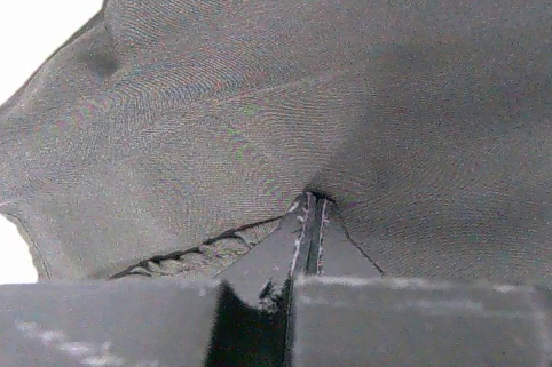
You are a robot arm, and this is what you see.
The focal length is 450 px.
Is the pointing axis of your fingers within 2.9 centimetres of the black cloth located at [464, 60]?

no

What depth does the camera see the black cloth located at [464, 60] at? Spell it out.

twelve centimetres

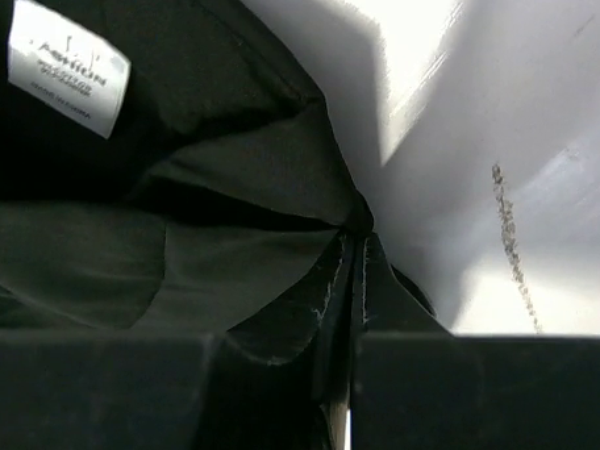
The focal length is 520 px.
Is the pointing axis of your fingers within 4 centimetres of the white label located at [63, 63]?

no

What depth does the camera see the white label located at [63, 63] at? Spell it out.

thirteen centimetres

